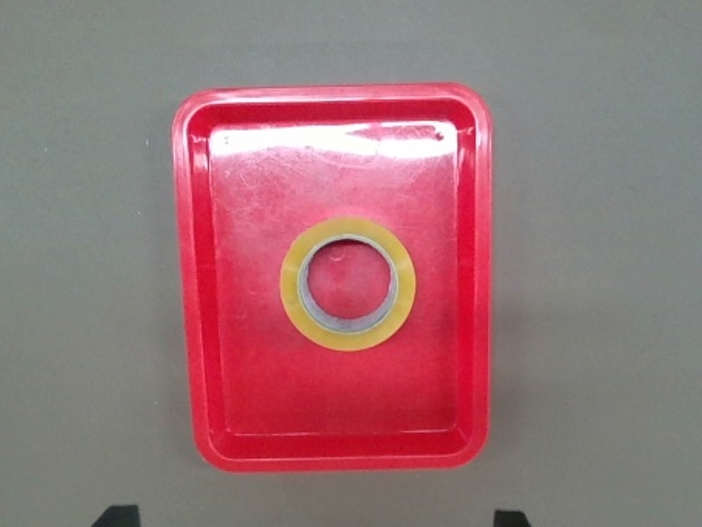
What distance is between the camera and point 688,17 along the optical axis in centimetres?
51.6

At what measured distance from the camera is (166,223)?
54.3 cm

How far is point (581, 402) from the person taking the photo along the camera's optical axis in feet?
1.802

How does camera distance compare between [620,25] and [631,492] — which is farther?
[631,492]

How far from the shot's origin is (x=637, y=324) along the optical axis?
0.541 meters

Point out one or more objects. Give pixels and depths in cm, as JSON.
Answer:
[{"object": "plain red tray", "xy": [202, 289], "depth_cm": 52.5}, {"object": "tape", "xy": [347, 284], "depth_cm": 54.3}]

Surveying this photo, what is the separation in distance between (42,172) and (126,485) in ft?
0.987

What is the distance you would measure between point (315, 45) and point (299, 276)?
199mm

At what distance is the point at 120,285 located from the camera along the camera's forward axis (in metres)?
0.549

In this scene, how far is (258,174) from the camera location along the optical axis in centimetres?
53.6

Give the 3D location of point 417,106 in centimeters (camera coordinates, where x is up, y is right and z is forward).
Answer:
(13.1, 5.6, 51.0)

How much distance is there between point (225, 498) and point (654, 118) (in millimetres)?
524

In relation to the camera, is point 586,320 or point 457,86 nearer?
point 457,86

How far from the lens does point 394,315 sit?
496mm

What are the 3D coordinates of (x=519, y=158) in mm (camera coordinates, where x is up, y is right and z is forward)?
(91, 148, 530)

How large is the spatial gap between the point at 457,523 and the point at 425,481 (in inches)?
2.14

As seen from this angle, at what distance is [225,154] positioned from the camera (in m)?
0.534
